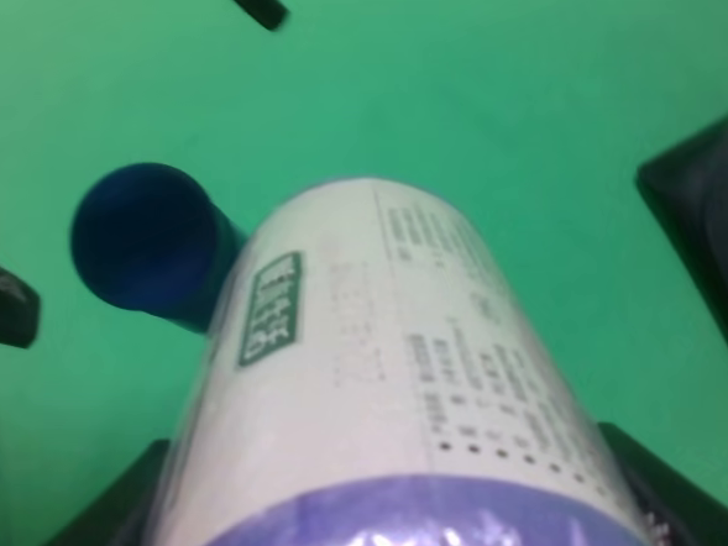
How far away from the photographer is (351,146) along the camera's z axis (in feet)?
1.292

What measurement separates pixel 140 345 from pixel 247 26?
0.176m

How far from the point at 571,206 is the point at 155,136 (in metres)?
0.222

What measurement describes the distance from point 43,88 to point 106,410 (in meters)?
0.172

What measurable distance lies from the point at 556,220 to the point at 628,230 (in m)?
0.038

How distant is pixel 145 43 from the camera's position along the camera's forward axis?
15.77 inches

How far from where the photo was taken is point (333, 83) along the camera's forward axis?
0.396 meters

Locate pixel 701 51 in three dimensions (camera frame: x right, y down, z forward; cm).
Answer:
(17.3, -11.4, 38.9)

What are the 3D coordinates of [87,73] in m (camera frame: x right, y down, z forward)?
(-0.146, -0.105, 0.400)

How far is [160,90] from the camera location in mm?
398

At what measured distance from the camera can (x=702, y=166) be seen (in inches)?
14.83

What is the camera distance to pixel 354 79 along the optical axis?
39.6 cm

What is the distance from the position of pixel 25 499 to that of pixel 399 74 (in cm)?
28.8

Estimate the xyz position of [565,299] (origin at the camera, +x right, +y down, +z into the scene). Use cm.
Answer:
(10.7, 1.4, 40.2)

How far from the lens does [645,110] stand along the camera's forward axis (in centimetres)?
39.2

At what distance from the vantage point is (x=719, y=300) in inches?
15.32

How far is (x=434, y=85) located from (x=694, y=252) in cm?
15.8

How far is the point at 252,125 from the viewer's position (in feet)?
1.298
